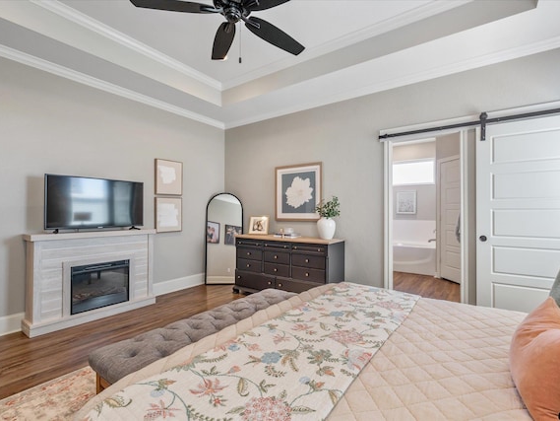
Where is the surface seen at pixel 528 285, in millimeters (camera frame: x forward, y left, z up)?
(2485, -2383, -717)

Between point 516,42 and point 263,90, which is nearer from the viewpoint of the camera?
point 516,42

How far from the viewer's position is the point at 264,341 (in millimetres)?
1235

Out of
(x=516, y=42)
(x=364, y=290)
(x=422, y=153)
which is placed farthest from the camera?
(x=422, y=153)

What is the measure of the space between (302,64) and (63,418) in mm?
3745

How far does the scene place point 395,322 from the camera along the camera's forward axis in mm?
1445

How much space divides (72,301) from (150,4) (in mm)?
2964

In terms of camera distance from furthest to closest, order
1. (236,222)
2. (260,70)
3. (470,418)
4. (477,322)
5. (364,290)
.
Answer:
(236,222) → (260,70) → (364,290) → (477,322) → (470,418)

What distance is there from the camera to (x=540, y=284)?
243 centimetres

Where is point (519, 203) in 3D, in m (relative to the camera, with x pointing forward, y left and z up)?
(2.52, -2.33, 0.07)

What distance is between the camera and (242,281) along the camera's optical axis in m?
4.13

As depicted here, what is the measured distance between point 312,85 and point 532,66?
222 cm

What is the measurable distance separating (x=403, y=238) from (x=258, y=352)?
18.8 ft

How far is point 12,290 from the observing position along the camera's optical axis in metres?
2.93

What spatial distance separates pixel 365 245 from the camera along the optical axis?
3524 millimetres

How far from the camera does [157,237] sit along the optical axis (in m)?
4.14

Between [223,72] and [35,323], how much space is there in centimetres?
353

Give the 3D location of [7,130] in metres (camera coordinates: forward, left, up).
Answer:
(2.90, 2.75, 0.81)

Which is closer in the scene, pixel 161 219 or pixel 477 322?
pixel 477 322

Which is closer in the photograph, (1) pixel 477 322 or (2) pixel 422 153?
(1) pixel 477 322

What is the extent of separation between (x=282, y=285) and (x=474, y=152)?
2.77 meters

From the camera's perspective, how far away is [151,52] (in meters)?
3.32

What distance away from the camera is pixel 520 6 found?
2052 mm
